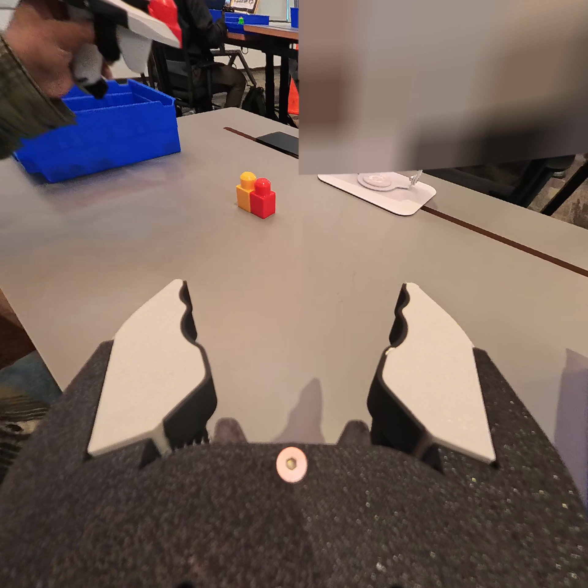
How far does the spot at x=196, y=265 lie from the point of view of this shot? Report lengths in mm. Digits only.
346
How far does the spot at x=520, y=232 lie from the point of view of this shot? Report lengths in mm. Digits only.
456
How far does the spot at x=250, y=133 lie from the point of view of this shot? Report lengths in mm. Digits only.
705
